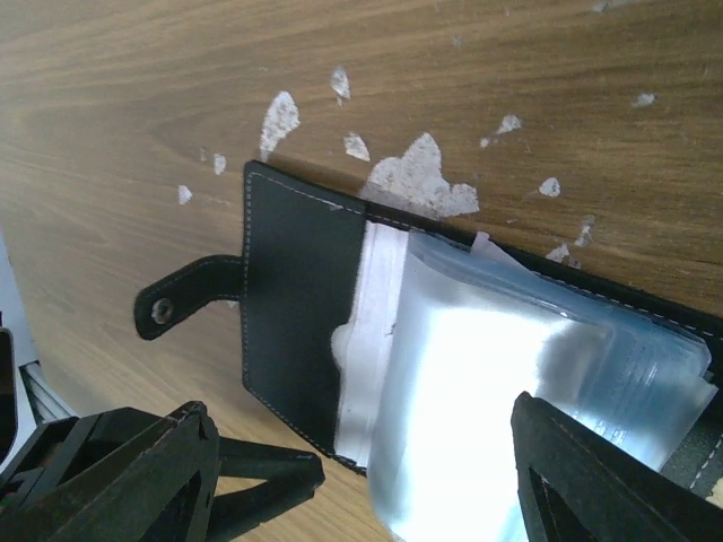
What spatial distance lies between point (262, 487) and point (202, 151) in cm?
13.6

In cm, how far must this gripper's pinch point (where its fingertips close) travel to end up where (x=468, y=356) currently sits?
3.1

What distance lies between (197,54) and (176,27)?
1.6cm

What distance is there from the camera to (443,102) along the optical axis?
11.4 centimetres

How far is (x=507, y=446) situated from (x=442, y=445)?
0.018m

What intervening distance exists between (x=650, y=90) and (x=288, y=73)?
0.340ft

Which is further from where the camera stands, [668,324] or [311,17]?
[311,17]

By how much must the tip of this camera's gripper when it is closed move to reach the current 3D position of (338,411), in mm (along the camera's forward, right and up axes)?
(69, -10, -19)

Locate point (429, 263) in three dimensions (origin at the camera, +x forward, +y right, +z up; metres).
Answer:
(0.111, 0.017, 0.002)

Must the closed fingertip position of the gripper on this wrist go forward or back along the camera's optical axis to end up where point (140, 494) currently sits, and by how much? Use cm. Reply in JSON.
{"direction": "back", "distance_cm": 3.0}

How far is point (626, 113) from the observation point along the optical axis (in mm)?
90

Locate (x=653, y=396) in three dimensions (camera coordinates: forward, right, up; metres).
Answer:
(0.093, 0.062, -0.026)

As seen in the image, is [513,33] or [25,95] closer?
[513,33]

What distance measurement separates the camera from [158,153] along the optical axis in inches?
8.15

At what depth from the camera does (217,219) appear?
191 millimetres

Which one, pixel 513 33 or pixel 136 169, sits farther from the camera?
pixel 136 169

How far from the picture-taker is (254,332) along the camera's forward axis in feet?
0.609

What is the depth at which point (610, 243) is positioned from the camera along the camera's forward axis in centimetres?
9.8

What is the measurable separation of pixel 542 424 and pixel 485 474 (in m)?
0.044

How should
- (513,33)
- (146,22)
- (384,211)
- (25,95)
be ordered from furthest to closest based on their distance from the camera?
(25,95)
(146,22)
(384,211)
(513,33)

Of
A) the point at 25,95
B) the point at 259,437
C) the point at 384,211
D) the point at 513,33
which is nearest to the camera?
the point at 513,33

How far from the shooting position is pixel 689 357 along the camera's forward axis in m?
0.089

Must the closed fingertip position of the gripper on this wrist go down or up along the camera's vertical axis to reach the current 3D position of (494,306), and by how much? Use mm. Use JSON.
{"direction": "up", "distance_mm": 25}

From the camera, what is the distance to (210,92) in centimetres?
17.1

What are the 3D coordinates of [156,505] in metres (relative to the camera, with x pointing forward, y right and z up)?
(0.070, -0.033, -0.037)

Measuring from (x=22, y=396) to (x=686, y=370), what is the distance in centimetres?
66.9

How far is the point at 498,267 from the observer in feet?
0.348
